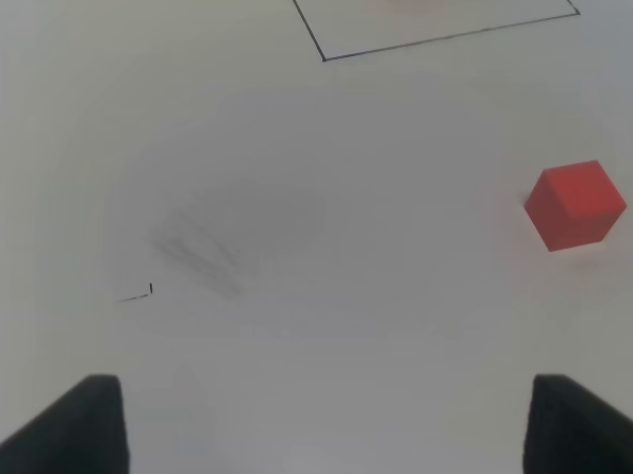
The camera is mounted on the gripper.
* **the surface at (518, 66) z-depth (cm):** 54.0
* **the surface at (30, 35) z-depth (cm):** 52.8
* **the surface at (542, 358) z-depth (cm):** 39.3
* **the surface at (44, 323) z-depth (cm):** 38.8
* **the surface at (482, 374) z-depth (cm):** 38.5
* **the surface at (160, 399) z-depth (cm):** 36.6
